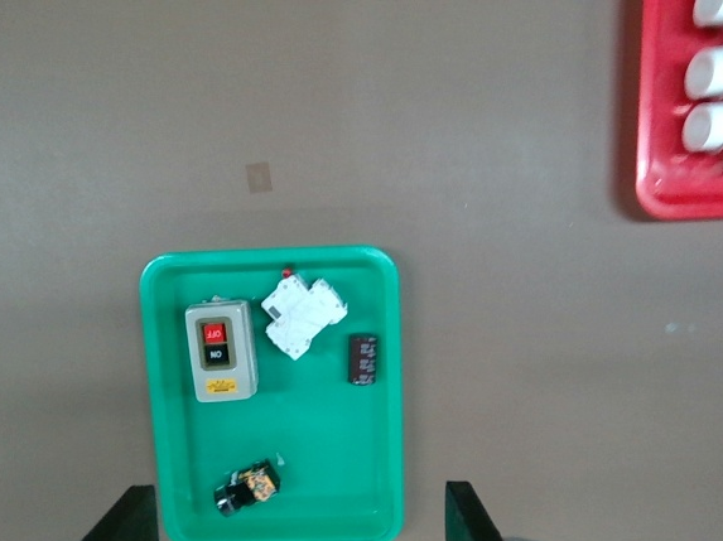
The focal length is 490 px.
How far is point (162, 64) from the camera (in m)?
0.490
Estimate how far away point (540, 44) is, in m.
0.480
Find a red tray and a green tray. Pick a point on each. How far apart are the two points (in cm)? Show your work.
Red tray: at (681, 183), depth ≈ 49.6 cm
Green tray: at (335, 434), depth ≈ 54.5 cm
Gap in the image plane ≈ 44.5 cm
Depth gap = 54.5 - 49.6 = 4.9 cm
Total distance = √(gap in the image plane² + depth gap²) = √(44.5² + 4.9²) = 44.8 cm
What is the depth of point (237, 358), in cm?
48.5
